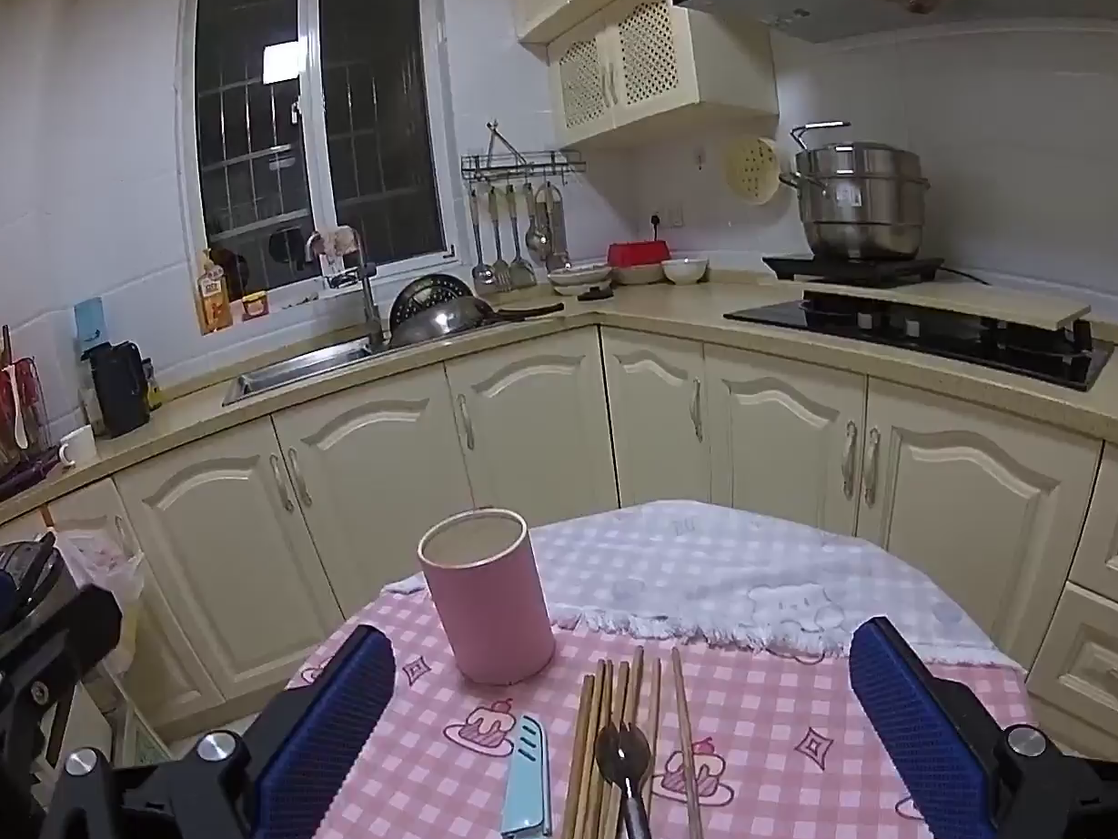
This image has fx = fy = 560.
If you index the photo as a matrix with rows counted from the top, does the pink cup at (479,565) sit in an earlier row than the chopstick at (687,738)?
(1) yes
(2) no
(1)

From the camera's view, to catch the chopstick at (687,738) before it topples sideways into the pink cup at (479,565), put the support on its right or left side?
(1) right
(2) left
(2)

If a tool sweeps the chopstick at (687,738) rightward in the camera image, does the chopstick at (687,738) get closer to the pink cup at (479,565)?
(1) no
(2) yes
(1)

